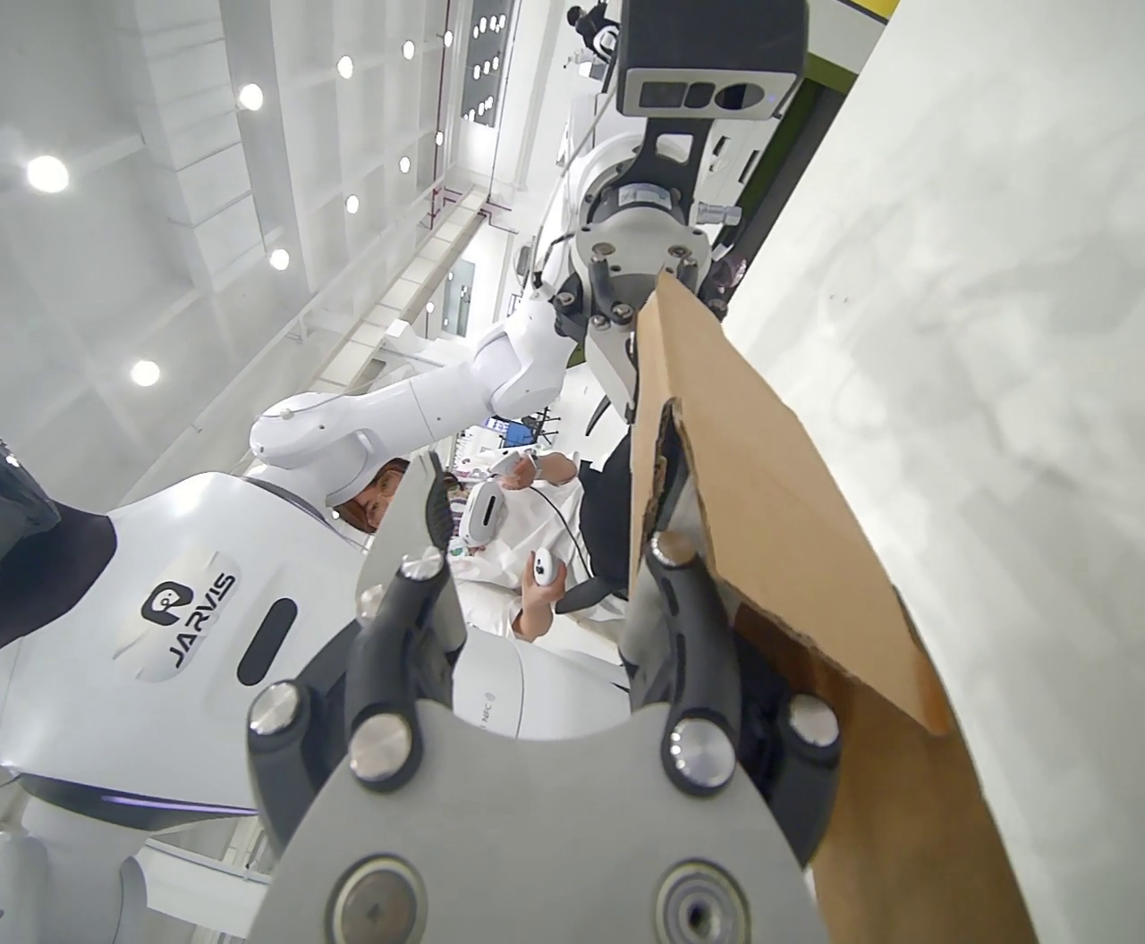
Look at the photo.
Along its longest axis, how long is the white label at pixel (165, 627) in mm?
99 millimetres
